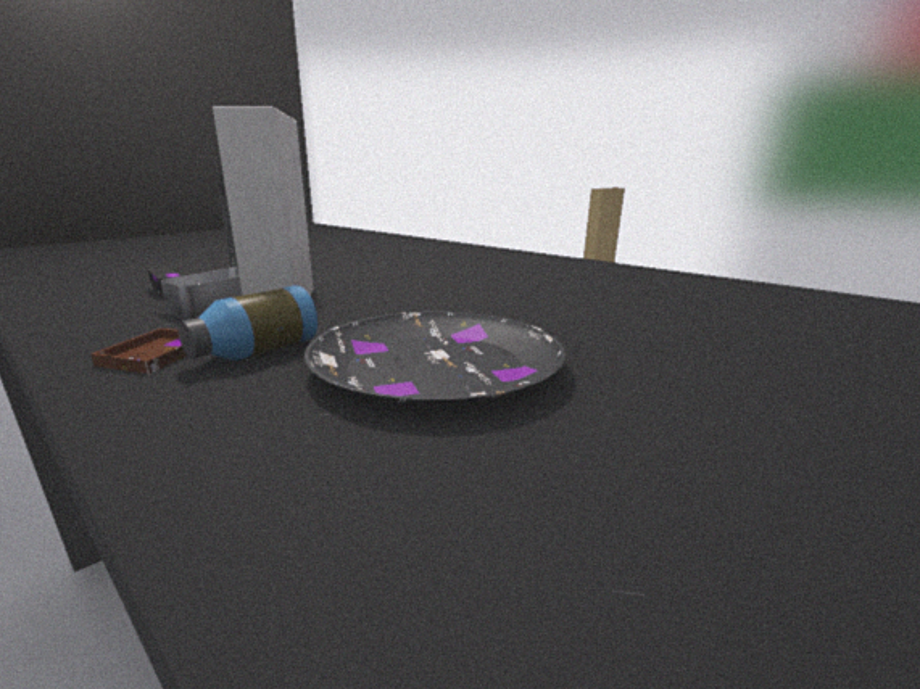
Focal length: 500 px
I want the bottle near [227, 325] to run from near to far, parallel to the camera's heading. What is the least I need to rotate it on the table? about 40°
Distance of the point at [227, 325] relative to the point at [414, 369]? about 0.15 m
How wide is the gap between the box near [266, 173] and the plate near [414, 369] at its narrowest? about 0.09 m
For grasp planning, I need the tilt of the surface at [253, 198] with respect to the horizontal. about 90°
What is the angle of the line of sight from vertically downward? about 71°
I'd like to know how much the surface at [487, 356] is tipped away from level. about 0°
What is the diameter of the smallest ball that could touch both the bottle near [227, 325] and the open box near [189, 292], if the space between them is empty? about 0.12 m
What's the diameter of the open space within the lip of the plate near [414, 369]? about 0.19 m
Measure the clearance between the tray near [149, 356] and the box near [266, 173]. about 0.06 m
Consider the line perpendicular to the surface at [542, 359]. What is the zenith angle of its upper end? about 26°
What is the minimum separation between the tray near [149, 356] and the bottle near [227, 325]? about 0.02 m
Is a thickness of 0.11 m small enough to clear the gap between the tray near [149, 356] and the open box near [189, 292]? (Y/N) N
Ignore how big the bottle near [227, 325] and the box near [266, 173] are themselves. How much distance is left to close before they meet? about 0.04 m
